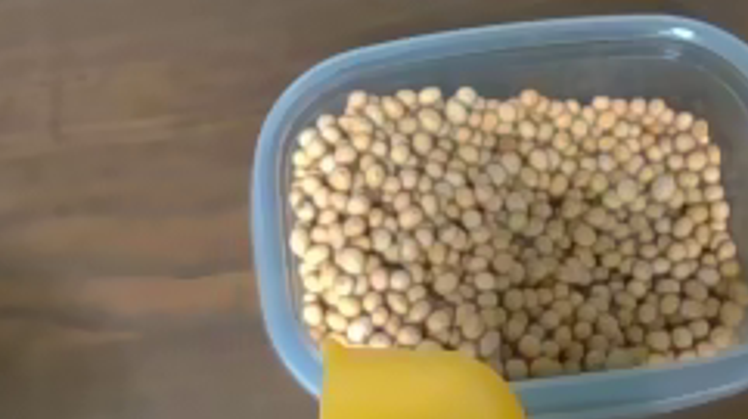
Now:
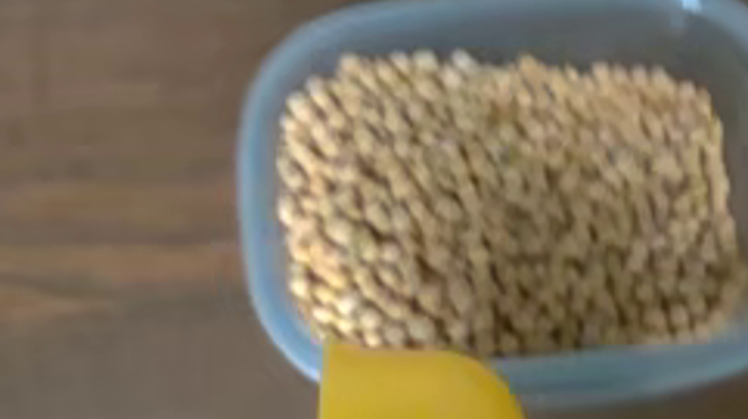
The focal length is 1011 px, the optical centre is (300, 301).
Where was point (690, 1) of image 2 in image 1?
[685, 36]
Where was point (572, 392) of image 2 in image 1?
[578, 413]
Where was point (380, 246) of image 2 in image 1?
[389, 274]
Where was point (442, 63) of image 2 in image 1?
[446, 98]
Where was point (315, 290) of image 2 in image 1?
[326, 317]
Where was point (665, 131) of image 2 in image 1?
[665, 160]
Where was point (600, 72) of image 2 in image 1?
[600, 104]
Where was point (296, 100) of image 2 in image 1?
[306, 136]
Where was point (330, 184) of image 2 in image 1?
[340, 215]
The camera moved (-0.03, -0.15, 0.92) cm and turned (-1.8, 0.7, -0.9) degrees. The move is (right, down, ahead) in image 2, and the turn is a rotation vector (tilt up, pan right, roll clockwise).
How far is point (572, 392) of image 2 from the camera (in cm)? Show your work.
Same point in image 1: (578, 413)
Lens distortion: small
Corrected for the turn = (578, 413) rotated by (1.8, -0.7, 0.9) degrees = (562, 385)
Shift in x = 562 - 572 = -10 px
Pixels from centre = 562 - 300 = 262 px
Depth = (focal length · move right - pixels from centre · move ahead) / shift = (1011 · (-0.03) - 262 · 0.92) / (-10) = (-30.33 - 241.04) / (-10) = -271.37 / (-10) = 27.1 cm
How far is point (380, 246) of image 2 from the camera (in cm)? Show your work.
Same point in image 1: (389, 274)
Lens distortion: small
Corrected for the turn = (389, 274) rotated by (1.8, -0.7, 0.9) degrees = (377, 244)
Shift in x = 377 - 380 = -3 px, too small to triangulate
Estimated depth ≈ 28.1 cm
